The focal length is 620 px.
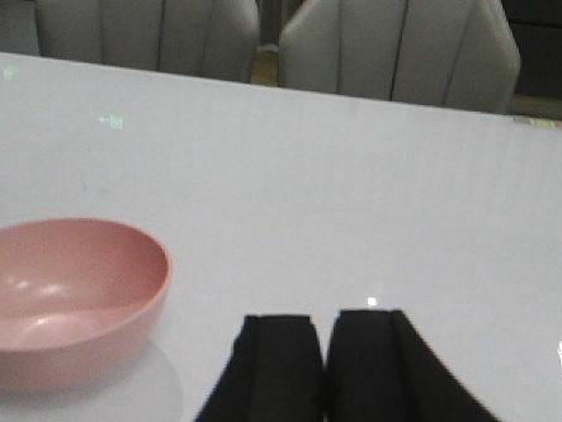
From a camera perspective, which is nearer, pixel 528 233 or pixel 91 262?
pixel 91 262

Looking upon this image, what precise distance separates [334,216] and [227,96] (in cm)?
35.0

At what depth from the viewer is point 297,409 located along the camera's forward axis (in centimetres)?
8.9

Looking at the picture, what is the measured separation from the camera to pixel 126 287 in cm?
42.3

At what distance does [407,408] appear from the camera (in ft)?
0.294

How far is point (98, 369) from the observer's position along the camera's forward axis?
0.338 meters

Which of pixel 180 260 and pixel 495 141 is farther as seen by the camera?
pixel 495 141

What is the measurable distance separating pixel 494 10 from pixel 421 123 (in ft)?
1.643

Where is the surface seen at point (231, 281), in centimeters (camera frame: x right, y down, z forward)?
(-3.7, 5.3, 47.3)

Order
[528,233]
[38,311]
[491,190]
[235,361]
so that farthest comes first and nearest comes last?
[491,190]
[528,233]
[38,311]
[235,361]

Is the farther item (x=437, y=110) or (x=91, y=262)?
(x=437, y=110)

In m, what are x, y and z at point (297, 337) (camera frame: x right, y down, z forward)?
(0.003, 0.021, 0.106)

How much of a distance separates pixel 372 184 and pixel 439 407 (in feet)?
1.863

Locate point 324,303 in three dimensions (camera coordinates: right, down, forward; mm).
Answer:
(32, 67, 457)

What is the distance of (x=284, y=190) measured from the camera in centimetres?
61.8

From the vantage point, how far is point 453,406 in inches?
3.33

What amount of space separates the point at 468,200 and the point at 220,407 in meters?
0.574

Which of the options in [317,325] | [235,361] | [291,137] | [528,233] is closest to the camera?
[235,361]

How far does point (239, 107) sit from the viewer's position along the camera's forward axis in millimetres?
833

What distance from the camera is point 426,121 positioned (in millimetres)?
837

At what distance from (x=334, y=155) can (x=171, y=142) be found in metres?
0.183

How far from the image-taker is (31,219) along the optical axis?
0.532 metres

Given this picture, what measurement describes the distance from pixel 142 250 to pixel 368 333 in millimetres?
331
